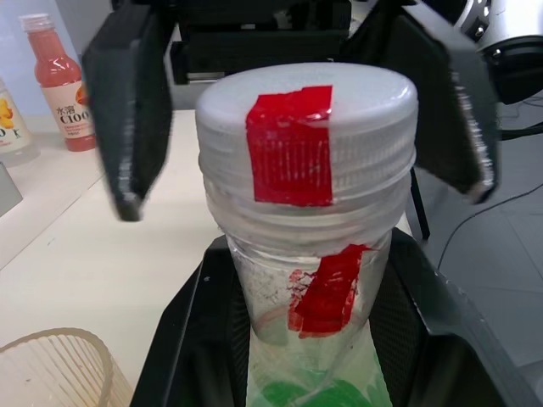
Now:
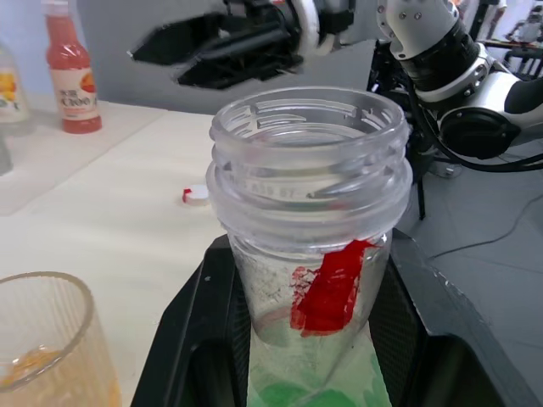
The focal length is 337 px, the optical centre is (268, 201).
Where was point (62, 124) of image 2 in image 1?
[65, 143]
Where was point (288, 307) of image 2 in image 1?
moved
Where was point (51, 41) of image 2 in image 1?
[38, 58]
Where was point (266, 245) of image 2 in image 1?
moved
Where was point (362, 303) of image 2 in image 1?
on the gripper
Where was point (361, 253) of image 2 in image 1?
on the gripper
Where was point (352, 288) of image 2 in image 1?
on the gripper
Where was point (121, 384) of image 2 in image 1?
out of view
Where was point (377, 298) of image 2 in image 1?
on the gripper
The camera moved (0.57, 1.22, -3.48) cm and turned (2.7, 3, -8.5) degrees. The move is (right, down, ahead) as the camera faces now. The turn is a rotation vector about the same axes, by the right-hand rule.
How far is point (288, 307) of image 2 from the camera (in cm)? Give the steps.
In image 1: it moved, so can't triangulate
Depth by eye ≈ 6.5 cm
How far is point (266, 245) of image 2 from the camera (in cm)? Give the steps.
In image 1: it moved, so can't triangulate
Depth by eye ≈ 6.0 cm
